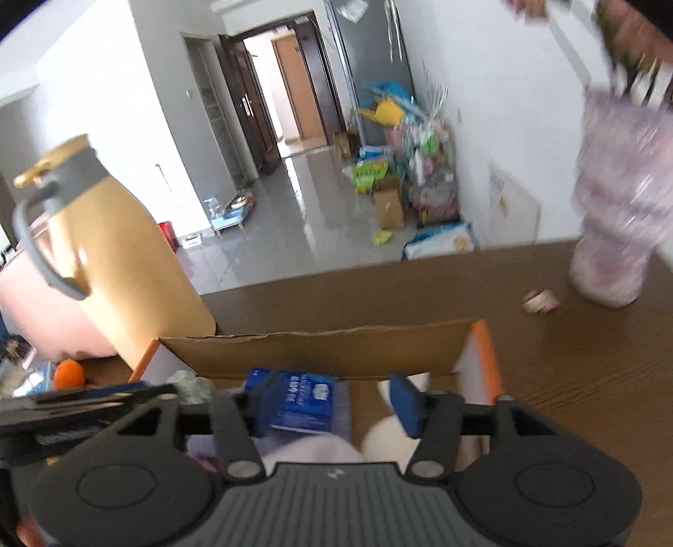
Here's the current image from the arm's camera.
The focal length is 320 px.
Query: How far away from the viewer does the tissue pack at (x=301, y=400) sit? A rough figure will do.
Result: About 237 mm.
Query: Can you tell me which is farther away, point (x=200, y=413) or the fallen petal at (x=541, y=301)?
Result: The fallen petal at (x=541, y=301).
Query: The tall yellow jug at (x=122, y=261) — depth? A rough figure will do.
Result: About 263 mm.
